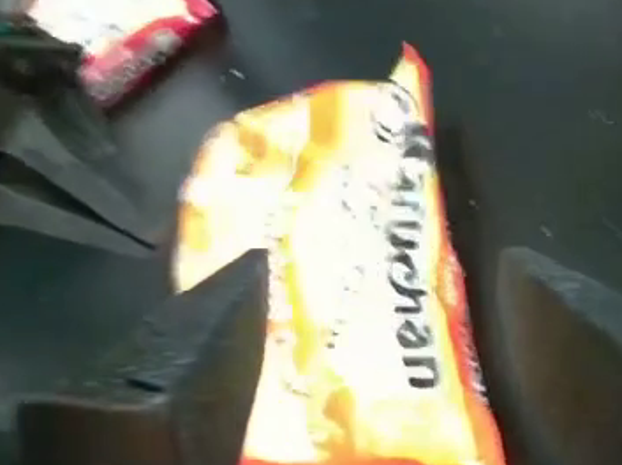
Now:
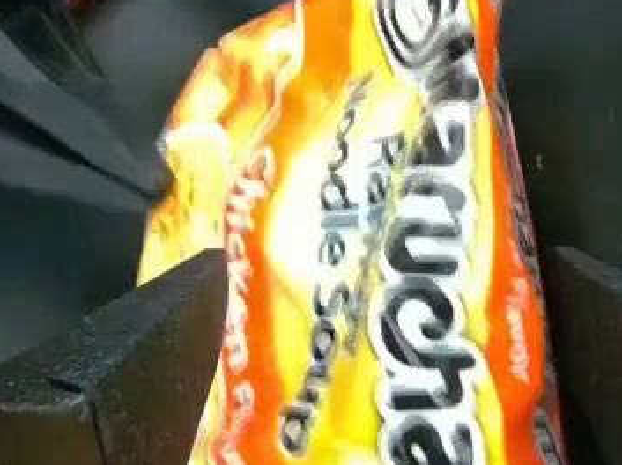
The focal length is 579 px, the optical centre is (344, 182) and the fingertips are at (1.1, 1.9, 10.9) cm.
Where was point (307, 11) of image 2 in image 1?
[309, 103]
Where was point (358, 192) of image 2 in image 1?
[358, 213]
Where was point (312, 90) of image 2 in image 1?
[318, 153]
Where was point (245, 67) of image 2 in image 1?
[259, 136]
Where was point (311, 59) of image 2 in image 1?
[315, 133]
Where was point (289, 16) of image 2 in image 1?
[291, 105]
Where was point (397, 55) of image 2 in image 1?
[379, 135]
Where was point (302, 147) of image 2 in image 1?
[312, 187]
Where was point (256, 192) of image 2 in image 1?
[282, 215]
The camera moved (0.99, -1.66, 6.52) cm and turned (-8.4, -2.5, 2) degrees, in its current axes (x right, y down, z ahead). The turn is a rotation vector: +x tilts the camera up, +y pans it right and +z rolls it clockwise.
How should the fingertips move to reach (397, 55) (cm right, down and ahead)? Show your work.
Match in image 1: (379, 135)
Lens distortion: small, but there's too little parallax to triangulate reliably
Estimated depth ≈ 11.1 cm
Right of the camera = (x − centre x) × depth / focal length = (397 − 344) × 11.1 / 579 = 1.0 cm
Down from the camera = (y − centre y) × depth / focal length = (55 − 182) × 11.1 / 579 = -2.4 cm
From the fingertips = (right, down, depth) − fingertips = (1.0, -2.4, 11.1) − (1.1, 1.9, 10.9) = (-0.1, -4.3, 0.2) cm
Between the fingers? no
